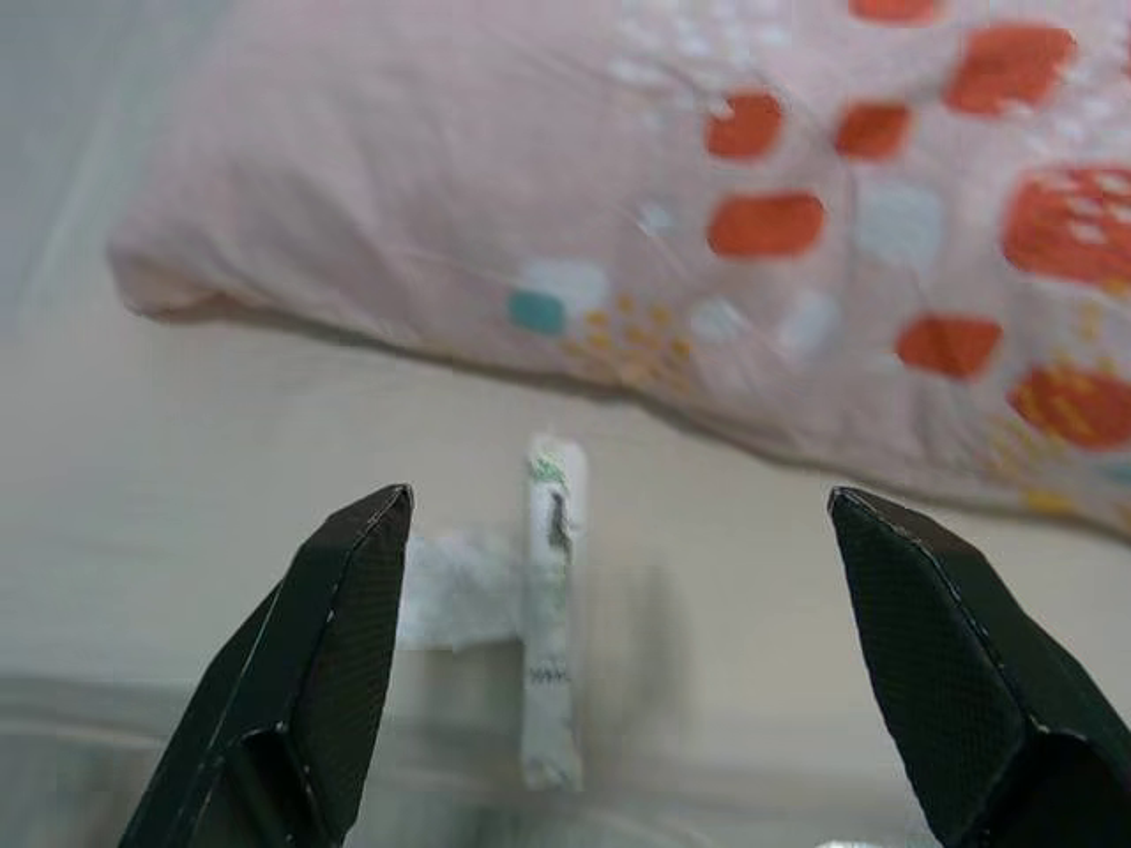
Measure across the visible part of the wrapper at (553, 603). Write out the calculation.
Real span ~ 15.1 cm
Endpoints: (550, 789), (557, 437)
Span in the image = sqrt((557 - 550)**2 + (789 - 437)**2) = 352 px
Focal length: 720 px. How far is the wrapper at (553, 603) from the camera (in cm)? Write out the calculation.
Depth = focal length * real span / span in the image = 720 * 15.1 / 352 = 30.9 cm
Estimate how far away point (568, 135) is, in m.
0.262
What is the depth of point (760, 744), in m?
0.271
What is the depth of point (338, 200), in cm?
30.1
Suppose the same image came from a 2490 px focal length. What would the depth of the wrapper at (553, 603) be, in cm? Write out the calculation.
Depth = focal length * real span / span in the image = 2490 * 15.1 / 352 = 106.8 cm
